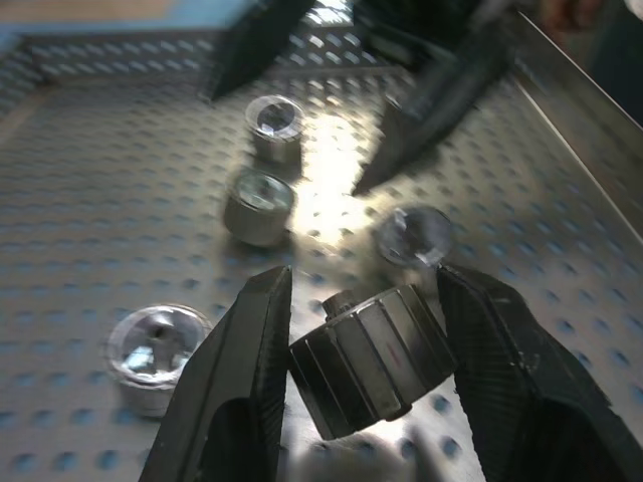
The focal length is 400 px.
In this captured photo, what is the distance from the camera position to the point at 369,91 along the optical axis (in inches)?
11.09

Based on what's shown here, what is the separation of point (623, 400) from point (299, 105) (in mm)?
237

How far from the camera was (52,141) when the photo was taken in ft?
0.839

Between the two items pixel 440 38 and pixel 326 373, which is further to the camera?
pixel 440 38

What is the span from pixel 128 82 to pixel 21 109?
0.077m

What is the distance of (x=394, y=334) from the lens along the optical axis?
0.281 ft

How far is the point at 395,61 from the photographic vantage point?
0.531 feet

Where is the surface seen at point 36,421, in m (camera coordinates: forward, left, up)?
(0.142, 0.105, -0.065)

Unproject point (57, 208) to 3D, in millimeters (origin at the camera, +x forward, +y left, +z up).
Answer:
(214, 147, 20)

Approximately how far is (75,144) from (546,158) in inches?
11.53

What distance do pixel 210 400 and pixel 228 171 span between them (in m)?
0.184

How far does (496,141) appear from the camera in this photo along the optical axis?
23.7cm

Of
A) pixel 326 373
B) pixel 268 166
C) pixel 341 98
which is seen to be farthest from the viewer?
pixel 341 98

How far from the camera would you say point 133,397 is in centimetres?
14.5

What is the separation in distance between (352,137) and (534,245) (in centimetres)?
12.4

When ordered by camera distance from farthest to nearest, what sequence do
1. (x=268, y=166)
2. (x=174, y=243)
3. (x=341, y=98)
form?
(x=341, y=98)
(x=268, y=166)
(x=174, y=243)

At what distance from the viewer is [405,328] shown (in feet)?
0.287

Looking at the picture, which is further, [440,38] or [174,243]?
[174,243]

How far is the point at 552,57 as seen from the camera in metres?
0.266

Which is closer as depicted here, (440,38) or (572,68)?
(440,38)

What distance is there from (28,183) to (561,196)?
0.992 ft

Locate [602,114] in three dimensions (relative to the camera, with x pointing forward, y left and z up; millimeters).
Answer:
(239, -174, 81)

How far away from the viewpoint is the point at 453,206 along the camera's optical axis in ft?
0.666
